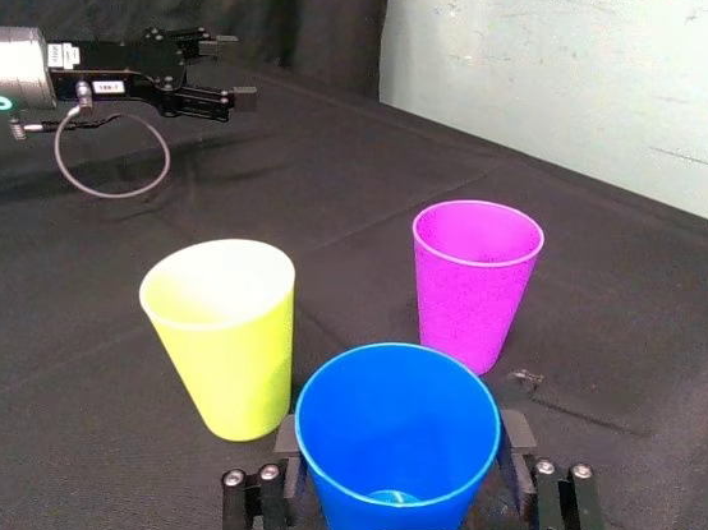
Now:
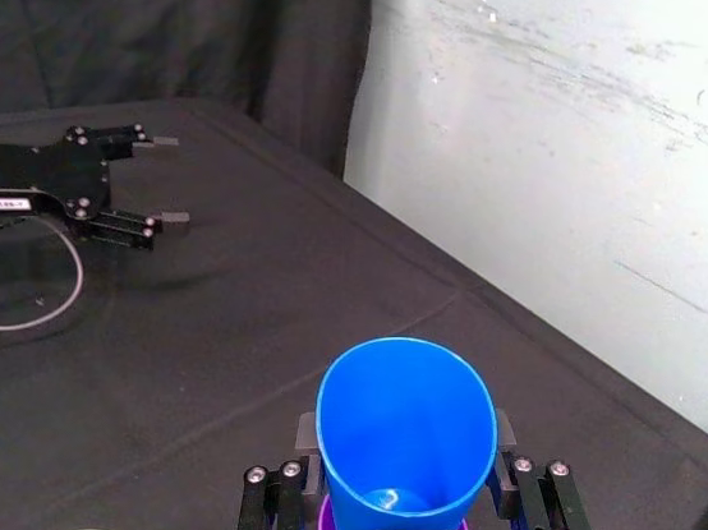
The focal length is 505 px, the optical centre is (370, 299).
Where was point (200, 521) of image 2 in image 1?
[299, 311]
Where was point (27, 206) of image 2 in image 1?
[121, 89]
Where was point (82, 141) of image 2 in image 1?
[158, 37]
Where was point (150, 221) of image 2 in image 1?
[224, 93]
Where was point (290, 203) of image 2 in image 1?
[333, 119]
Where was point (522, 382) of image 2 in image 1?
[569, 214]
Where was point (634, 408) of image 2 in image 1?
[680, 224]
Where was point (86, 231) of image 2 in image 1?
[172, 106]
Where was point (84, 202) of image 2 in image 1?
[169, 78]
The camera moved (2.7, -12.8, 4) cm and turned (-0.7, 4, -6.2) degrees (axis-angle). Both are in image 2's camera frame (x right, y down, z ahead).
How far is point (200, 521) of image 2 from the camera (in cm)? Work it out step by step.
Same point in image 1: (299, 311)
Lens distortion: small
Without the rotation = (299, 311) rotated by (0.7, -4, 6.2) degrees = (262, 295)
Disparity in y = 295 - 521 = -226 px
Pixels from centre = 295 - 299 = -4 px
Depth = (focal length * move down - pixels from centre * move ahead) / disparity = (505 * (-12.8) - (-4) * 4) / (-226) = (-6464 - (-16)) / (-226) = -6448 / (-226) = 28.5 cm
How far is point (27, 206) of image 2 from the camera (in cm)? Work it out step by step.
Same point in image 1: (121, 89)
Lens distortion: small
Without the rotation = (121, 89) rotated by (0.7, -4, 6.2) degrees = (100, 45)
Disparity in y = 45 - 206 = -161 px
Pixels from centre = 45 - 299 = -254 px
Depth = (focal length * move down - pixels from centre * move ahead) / disparity = (505 * (-12.8) - (-254) * 4) / (-161) = (-6464 - (-1016)) / (-161) = -5448 / (-161) = 33.8 cm
